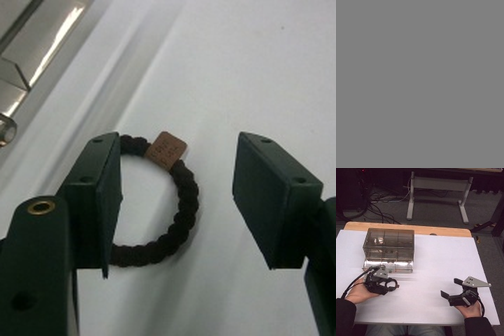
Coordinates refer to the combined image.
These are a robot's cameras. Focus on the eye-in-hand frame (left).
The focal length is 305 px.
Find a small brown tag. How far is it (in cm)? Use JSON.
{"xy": [168, 149], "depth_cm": 14.1}
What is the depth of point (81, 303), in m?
0.120
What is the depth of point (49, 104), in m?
0.154
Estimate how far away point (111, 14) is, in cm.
17.6
